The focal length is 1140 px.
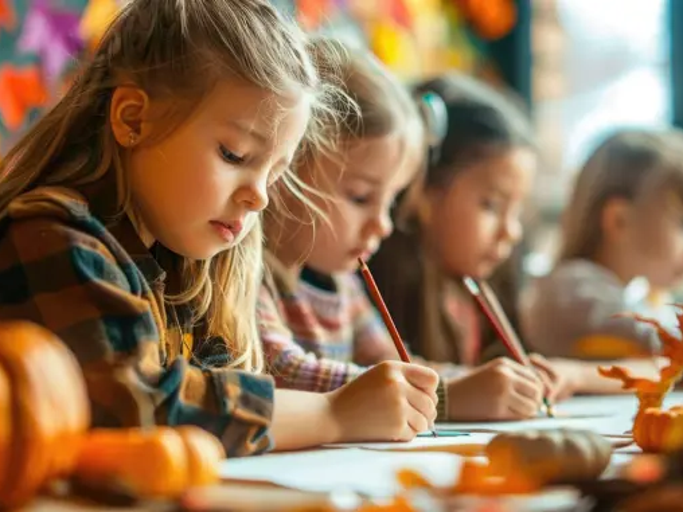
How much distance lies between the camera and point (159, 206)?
108 centimetres

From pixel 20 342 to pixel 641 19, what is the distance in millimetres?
2526

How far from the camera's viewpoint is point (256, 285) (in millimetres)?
1279

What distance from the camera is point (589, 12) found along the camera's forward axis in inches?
120

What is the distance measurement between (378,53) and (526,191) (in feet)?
2.93

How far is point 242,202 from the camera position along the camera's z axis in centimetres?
108

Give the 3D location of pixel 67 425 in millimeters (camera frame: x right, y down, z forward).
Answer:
(-157, 98, 654)

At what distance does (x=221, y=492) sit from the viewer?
27.4 inches

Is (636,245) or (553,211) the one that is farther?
(553,211)

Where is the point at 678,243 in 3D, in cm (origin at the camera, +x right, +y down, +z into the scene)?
(64, -2, 216)

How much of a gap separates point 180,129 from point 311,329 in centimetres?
52

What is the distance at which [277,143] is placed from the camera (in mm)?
1079

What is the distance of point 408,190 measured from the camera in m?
1.91

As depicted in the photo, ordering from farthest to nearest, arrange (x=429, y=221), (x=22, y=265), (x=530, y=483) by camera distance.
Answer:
1. (x=429, y=221)
2. (x=22, y=265)
3. (x=530, y=483)

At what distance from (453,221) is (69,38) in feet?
2.67

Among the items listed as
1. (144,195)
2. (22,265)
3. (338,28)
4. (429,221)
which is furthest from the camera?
(338,28)

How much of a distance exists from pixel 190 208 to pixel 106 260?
5.7 inches

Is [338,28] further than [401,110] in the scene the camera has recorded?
Yes

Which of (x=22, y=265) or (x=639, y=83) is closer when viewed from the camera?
(x=22, y=265)

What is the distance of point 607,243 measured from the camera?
2.21m

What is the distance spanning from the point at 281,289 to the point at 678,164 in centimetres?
101

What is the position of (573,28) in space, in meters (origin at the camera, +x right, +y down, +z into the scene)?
(0.63, -0.61, 3.08)

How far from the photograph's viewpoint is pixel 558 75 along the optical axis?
3.11 meters
